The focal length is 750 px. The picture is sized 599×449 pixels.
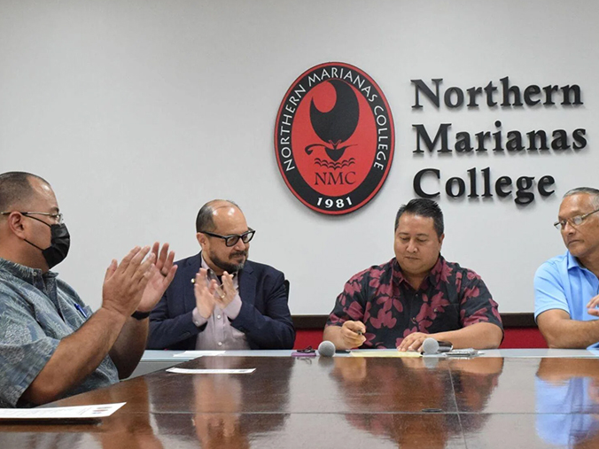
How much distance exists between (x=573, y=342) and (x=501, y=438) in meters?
2.15

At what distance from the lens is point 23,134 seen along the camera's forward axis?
457 centimetres

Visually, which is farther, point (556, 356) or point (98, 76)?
point (98, 76)

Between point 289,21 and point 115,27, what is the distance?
1052mm

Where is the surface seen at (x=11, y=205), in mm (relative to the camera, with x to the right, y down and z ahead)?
(-855, -55, 2246)

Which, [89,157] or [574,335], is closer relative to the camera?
[574,335]

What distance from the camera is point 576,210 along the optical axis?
3.46 m

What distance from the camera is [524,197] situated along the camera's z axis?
429 centimetres

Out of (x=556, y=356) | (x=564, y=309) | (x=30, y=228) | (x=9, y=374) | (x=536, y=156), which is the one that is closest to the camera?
(x=9, y=374)

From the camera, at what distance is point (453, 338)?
10.2 ft

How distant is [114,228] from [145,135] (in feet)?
1.93

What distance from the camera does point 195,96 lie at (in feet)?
14.7

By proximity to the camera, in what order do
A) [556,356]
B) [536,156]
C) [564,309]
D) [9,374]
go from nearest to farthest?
[9,374] < [556,356] < [564,309] < [536,156]

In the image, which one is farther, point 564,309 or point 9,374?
point 564,309

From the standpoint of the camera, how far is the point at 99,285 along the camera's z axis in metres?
4.51

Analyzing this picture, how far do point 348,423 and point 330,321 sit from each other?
7.00ft

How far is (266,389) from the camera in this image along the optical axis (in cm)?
187

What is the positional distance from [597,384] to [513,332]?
8.32 ft

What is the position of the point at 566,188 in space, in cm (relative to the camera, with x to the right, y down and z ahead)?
(154, -21, 427)

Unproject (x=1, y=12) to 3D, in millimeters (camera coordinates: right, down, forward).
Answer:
(-1806, -1283, 4581)

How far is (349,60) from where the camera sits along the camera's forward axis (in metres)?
4.41

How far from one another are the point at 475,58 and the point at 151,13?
195 cm

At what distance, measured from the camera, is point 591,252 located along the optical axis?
345cm
